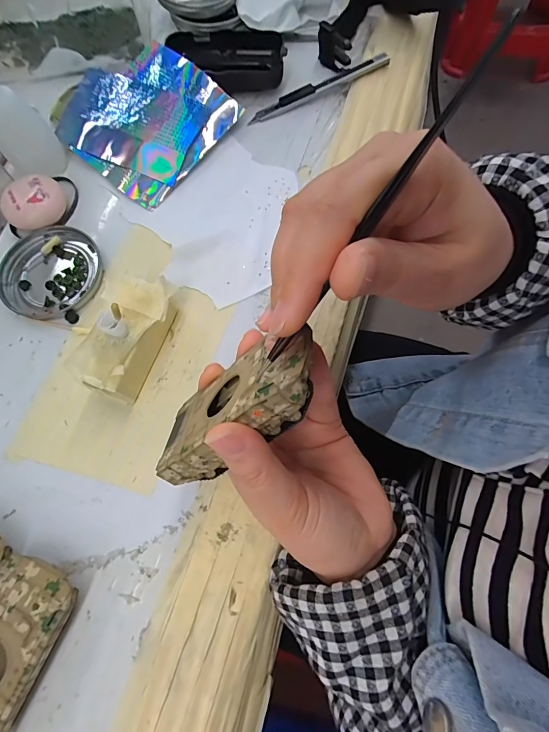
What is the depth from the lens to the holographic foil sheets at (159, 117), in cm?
32.8
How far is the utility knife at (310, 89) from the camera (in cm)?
33.7
